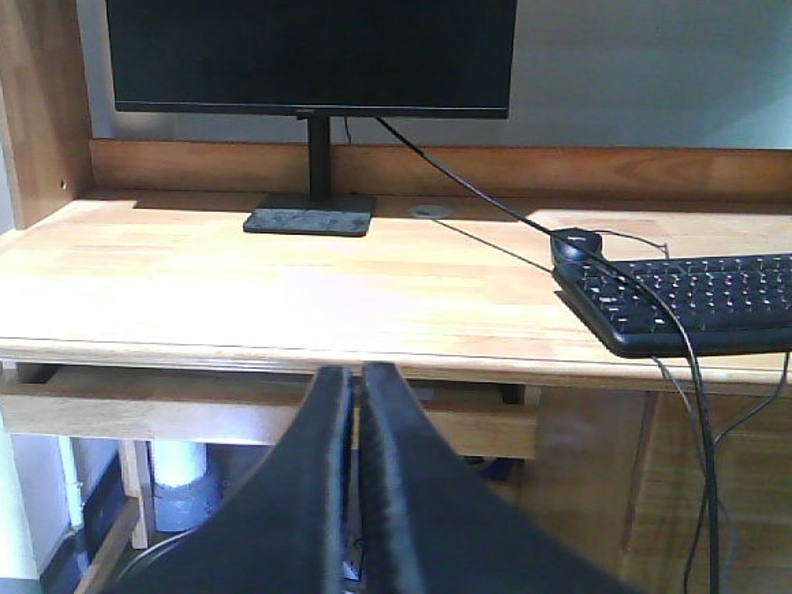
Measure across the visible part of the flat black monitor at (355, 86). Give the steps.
Real size ≈ 54.4 cm
Edge pixels: (112, 86), (510, 86)
Apparent size = 510 - 112 = 398 px
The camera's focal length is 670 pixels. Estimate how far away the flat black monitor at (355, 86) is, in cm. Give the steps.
Distance from the camera = focal length · real size / apparent size = 670 · 54.4 / 398 = 91.6 cm
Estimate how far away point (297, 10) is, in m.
0.891
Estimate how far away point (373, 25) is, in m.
0.889
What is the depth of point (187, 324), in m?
0.675
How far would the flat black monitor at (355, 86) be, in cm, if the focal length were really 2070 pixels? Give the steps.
Distance from the camera = focal length · real size / apparent size = 2070 · 54.4 / 398 = 282.9 cm
